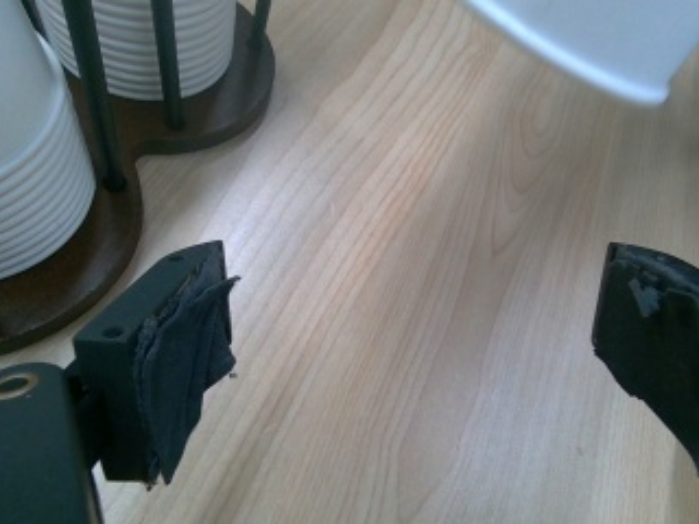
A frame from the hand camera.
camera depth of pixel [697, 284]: 72mm
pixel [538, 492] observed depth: 184mm
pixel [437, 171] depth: 245mm
